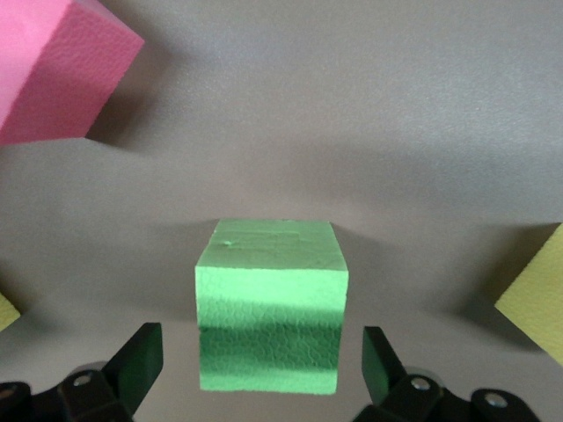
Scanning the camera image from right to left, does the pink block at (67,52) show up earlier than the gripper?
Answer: no
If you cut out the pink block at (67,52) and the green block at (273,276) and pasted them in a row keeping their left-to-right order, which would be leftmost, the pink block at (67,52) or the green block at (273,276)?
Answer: the pink block
